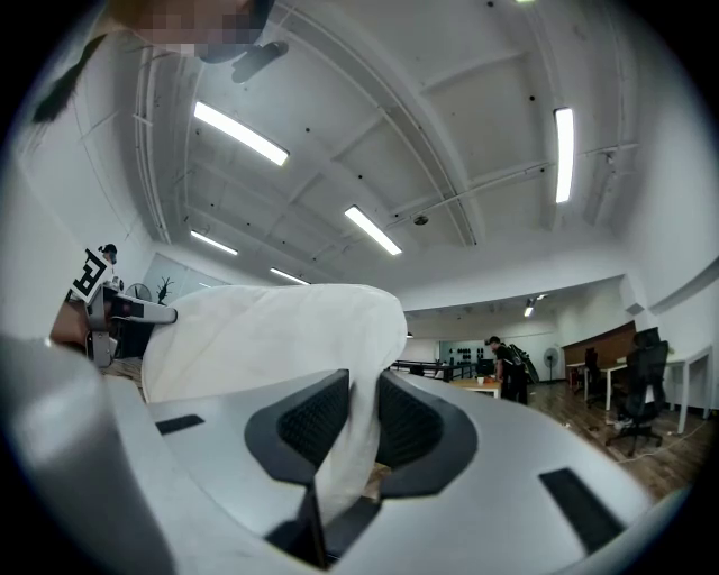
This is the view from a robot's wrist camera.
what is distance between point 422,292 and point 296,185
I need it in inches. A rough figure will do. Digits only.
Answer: 131
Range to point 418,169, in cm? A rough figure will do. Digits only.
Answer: 213
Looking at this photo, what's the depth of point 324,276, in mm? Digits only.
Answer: 5803
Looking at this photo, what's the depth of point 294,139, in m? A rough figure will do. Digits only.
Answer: 1.91
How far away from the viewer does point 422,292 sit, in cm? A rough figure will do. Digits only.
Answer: 355
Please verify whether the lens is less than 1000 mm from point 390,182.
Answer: nope
